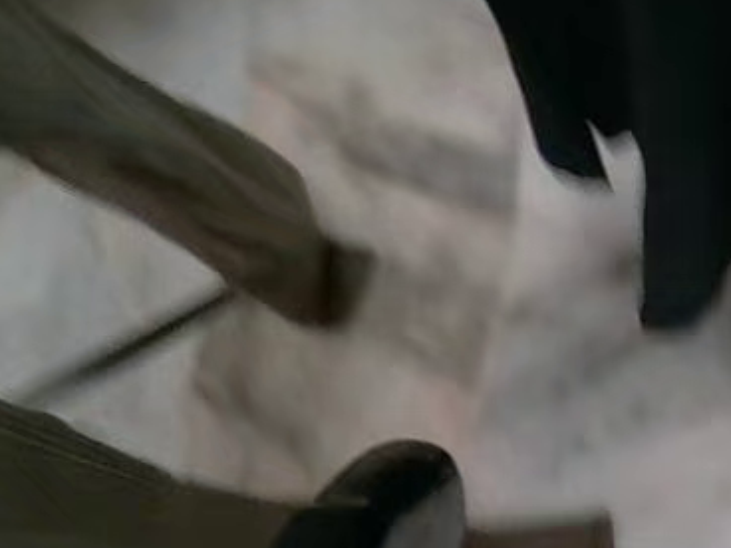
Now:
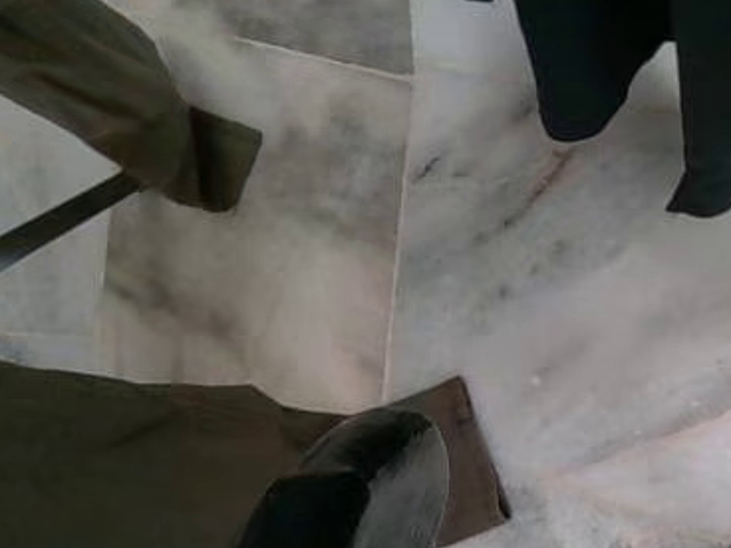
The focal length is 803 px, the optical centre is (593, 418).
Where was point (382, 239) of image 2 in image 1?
[464, 374]
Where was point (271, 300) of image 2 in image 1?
[347, 421]
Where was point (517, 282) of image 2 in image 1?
[594, 436]
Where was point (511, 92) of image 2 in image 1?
[602, 251]
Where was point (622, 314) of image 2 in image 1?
[697, 480]
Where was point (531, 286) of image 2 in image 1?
[608, 441]
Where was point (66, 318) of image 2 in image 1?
[145, 412]
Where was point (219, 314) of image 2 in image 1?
[294, 428]
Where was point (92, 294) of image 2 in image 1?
[174, 392]
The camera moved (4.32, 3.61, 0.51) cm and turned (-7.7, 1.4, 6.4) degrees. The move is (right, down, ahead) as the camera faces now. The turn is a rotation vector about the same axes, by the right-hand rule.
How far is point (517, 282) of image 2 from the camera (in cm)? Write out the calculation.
In image 1: (594, 436)
Lens distortion: small
Corrected for the turn = (594, 436) rotated by (7.7, -1.4, -6.4) degrees = (570, 329)
Shift in x = 570 - 517 = 53 px
Pixels from centre = 570 - 593 = -23 px
Depth = (focal length * move right - pixels from centre * move ahead) / shift = (803 * 4.32 - (-23) * 0.51) / 53 = (3468.96 - (-11.73)) / 53 = 3480.69 / 53 = 65.7 cm
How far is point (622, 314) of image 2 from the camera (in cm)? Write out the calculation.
In image 1: (697, 480)
Lens distortion: small
Corrected for the turn = (697, 480) rotated by (7.7, -1.4, -6.4) degrees = (677, 361)
Shift in x = 677 - 622 = 55 px
Pixels from centre = 677 - 593 = 84 px
Depth = (focal length * move right - pixels from centre * move ahead) / shift = (803 * 4.32 - 84 * 0.51) / 55 = (3468.96 - 42.84) / 55 = 3426.12 / 55 = 62.3 cm
